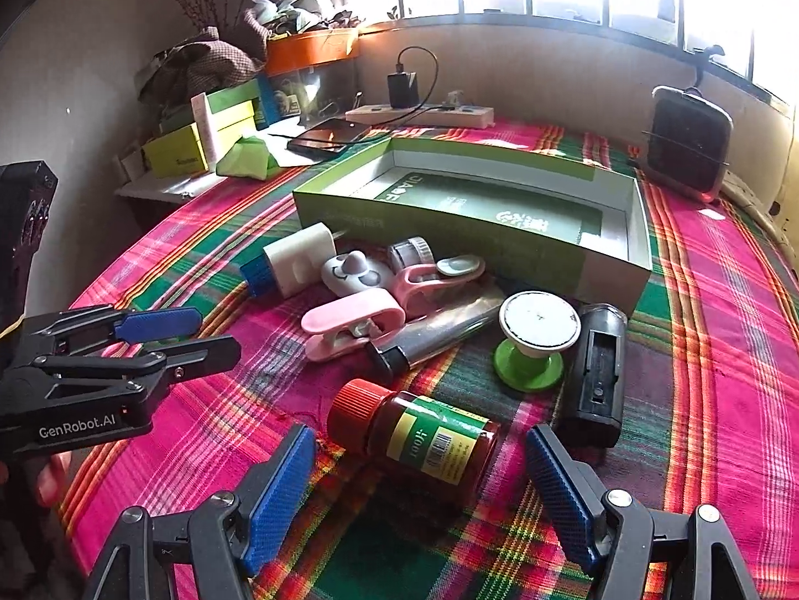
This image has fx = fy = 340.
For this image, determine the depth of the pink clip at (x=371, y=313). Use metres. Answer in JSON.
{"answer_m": 0.153}
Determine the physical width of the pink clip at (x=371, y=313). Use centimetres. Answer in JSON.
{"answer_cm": 2.5}
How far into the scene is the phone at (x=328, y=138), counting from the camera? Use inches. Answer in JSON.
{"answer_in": 15.6}
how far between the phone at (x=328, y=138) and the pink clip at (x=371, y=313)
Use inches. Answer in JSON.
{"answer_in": 14.7}
